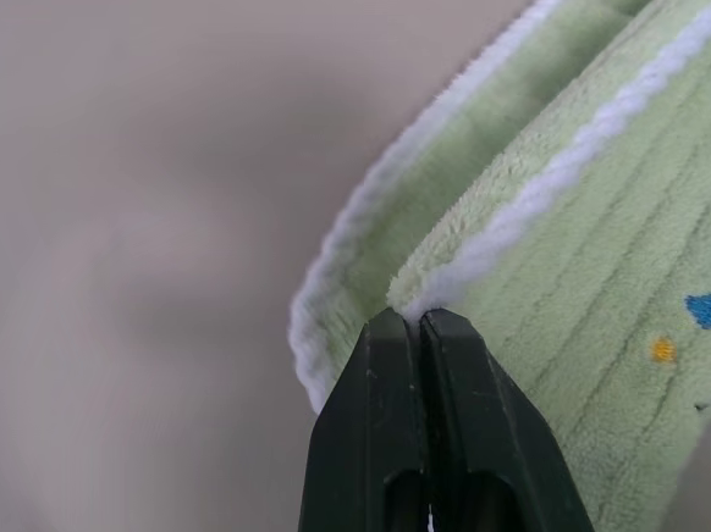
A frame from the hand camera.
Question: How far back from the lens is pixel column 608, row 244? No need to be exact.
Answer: 12cm.

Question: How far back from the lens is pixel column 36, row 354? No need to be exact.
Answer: 12cm.

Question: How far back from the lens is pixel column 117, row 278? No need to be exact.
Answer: 12cm.

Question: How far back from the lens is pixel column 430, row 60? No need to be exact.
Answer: 15cm.

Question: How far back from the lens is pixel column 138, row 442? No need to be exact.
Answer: 11cm.

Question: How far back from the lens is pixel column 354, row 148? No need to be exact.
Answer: 14cm.

